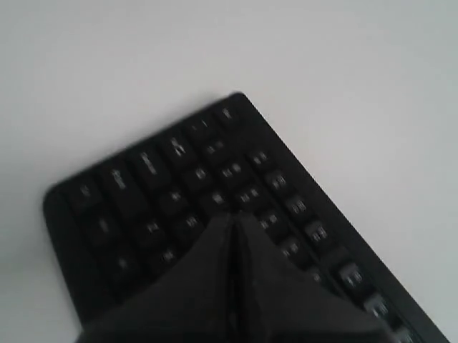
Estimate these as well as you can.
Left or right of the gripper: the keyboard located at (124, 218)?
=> Left.
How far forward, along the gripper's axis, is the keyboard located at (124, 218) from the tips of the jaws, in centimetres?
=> About 7 cm.
